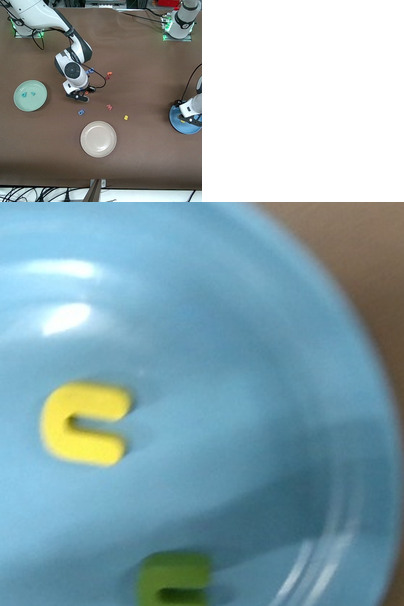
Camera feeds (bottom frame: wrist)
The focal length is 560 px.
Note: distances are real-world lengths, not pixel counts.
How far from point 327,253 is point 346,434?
5.3 centimetres

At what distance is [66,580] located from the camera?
18.2 centimetres

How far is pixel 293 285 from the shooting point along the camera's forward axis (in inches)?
5.76

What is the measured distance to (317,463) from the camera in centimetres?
16.6

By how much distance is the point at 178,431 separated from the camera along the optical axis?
0.170 metres

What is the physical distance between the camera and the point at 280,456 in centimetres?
16.9

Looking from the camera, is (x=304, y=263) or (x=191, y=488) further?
(x=191, y=488)

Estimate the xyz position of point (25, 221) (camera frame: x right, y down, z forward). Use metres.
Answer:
(-0.047, -0.048, 0.153)

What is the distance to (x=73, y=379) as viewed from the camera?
168 millimetres

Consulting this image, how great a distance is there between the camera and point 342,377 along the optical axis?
0.152 metres

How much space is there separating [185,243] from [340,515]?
90 mm

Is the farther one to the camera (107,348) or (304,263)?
(107,348)

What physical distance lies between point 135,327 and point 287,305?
44mm

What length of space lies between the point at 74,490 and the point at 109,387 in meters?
0.035

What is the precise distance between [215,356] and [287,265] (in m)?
0.035

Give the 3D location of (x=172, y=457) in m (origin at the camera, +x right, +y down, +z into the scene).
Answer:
(-0.009, 0.016, 0.172)

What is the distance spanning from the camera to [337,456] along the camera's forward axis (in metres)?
0.162

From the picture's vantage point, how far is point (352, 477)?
0.161 m

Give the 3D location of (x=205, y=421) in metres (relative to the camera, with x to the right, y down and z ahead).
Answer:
(0.001, 0.005, 0.169)

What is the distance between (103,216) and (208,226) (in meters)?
0.028

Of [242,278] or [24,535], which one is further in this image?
[24,535]
